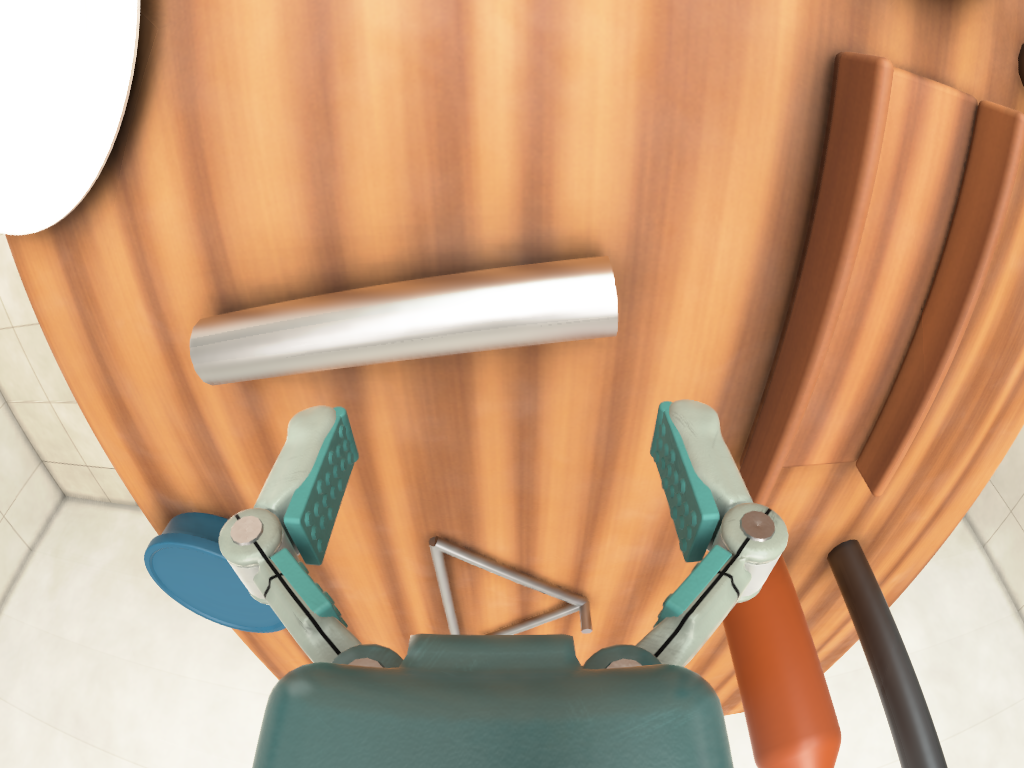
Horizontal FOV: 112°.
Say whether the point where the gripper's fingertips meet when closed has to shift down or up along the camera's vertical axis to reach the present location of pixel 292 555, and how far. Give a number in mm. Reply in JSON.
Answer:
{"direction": "down", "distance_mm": 20}

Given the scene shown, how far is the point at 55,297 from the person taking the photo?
0.692 feet

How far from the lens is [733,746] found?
978mm

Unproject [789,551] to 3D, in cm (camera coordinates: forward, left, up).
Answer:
(33.8, -20.6, -12.4)

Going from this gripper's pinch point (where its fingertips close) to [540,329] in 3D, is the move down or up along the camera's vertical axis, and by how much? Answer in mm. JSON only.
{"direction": "up", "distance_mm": 30}

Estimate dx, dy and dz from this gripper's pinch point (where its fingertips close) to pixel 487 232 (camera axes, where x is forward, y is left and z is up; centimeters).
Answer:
(8.2, 0.7, 7.0)

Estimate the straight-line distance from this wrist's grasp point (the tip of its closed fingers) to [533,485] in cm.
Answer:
17.5

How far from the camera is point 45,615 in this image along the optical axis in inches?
45.45

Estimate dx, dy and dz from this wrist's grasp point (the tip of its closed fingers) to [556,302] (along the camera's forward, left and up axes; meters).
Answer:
(0.067, -0.018, 0.039)

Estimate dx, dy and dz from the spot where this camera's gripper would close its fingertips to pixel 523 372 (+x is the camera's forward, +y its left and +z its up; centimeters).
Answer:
(12.2, -0.8, 1.5)

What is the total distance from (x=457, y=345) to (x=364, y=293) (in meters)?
0.04

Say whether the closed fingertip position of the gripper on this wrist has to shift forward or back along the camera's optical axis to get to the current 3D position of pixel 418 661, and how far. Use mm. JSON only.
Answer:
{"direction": "back", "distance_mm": 61}

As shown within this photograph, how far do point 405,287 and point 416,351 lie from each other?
0.03 m

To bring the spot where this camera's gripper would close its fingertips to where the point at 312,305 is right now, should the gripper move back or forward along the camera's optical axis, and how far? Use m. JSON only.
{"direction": "forward", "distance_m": 0.078}

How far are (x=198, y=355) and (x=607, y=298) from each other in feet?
0.56

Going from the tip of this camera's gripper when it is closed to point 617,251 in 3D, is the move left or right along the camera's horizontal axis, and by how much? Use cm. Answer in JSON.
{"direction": "right", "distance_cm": 4.5}

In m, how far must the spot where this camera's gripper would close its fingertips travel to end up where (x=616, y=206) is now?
0.12

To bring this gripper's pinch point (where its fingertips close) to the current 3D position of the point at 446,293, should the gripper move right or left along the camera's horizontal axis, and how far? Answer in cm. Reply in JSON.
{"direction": "left", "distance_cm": 2.2}

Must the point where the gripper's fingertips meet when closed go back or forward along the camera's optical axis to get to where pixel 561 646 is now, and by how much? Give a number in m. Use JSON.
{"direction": "back", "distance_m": 0.059}

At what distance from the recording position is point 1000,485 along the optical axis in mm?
1264
